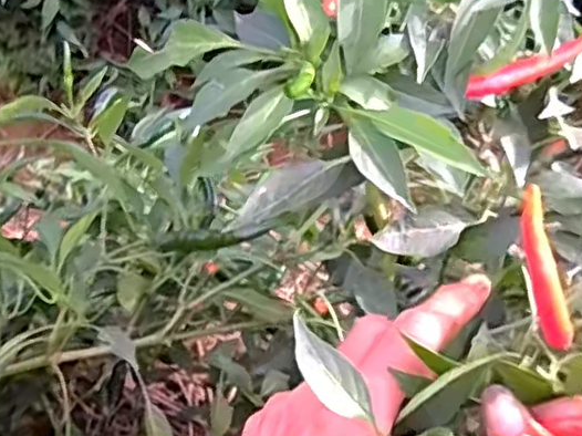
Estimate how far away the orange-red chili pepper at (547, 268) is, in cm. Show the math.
Edges: (524, 188), (563, 350)
Physical size: about 5.5 cm
Apparent size = sqrt((563 - 524)^2 + (350 - 188)^2) = 167 px
Focal length: about 710 px
Depth = focal length * physical size / apparent size = 710 * 5.5 / 167 = 23.4 cm
